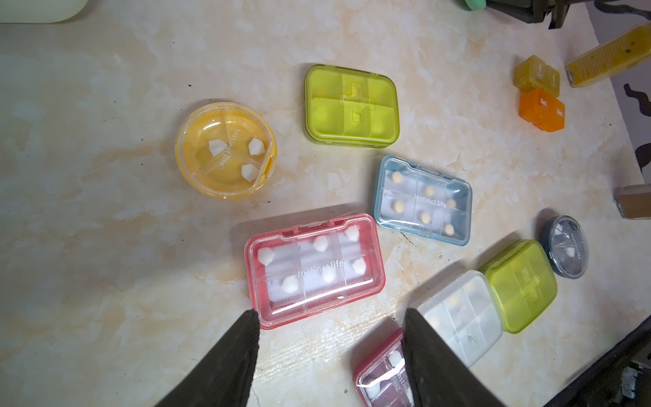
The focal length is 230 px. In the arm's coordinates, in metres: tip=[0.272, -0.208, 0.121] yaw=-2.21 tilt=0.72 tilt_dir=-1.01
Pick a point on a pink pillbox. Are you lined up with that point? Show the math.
Pink pillbox: pixel (314, 270)
Spot straight below the gripper: (292, 288)
Error right in the image ~ 0.018 m
Error up in the image ~ 0.012 m
Image right, in the arm's axes = (cos(yaw), sin(yaw)) = (cos(-2.21), sin(-2.21)) = (-0.597, -0.803)
Image up, in the arm's axes = (-sin(yaw), cos(yaw)) = (0.803, -0.597)
Move = error right * image right + error up * image up = 0.018 * (-0.597, -0.803) + 0.012 * (0.803, -0.597) = (-0.001, -0.022) m
Goal = tip + move = (0.272, -0.208) + (-0.001, -0.022) = (0.271, -0.230) m
Length of the move = sqrt((-0.001)**2 + (-0.022)**2) = 0.022 m
Lined up (within 0.02 m)? 0.022 >= 0.02, so no
